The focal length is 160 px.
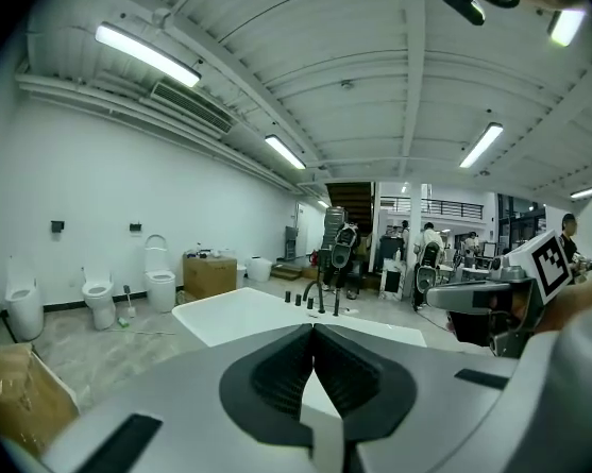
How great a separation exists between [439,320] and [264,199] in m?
4.59

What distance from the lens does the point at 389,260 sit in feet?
9.34

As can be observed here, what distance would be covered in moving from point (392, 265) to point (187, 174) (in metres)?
4.16

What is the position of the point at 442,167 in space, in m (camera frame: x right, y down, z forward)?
(3.088, -1.538, 2.513)

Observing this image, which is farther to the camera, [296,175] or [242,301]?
[296,175]

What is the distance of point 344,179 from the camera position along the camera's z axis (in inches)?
148.77

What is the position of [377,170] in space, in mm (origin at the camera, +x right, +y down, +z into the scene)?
(1940, -1616, 3449)

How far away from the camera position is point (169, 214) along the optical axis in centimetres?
229.5

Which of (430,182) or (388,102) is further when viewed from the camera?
(430,182)

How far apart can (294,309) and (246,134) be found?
120.10 inches

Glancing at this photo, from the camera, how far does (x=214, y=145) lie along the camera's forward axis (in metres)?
2.40

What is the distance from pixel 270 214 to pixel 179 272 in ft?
8.93

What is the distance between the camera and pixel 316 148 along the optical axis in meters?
2.94

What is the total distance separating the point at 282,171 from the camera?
427.1 cm

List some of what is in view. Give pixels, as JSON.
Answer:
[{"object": "tub", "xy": [234, 314]}]

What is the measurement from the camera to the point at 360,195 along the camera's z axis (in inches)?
167.29

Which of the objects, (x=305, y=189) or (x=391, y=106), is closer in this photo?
(x=391, y=106)

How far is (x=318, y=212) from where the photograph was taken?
6678 mm
